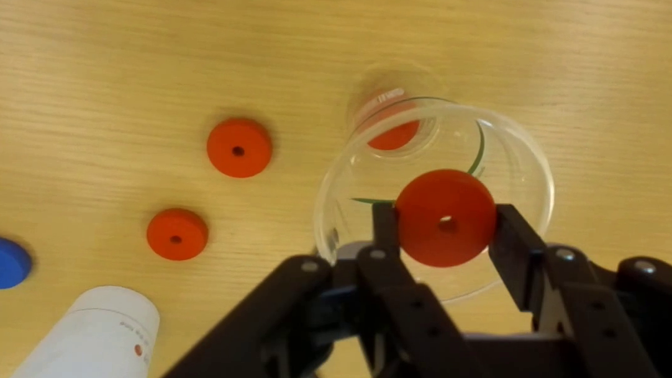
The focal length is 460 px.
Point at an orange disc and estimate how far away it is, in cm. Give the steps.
Position in the image: (441, 208)
Edge pixels: (442, 169), (451, 266)
Span in the image = √((451 - 442)² + (266 - 169)²) = 97 px
Real span ≈ 3.6 cm
Distance = focal length · real span / span in the image = 460 · 3.6 / 97 = 17.1 cm
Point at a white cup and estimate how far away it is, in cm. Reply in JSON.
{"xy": [96, 342], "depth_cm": 27.6}
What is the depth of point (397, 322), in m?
0.091
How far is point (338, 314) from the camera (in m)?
0.117
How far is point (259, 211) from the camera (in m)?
0.300
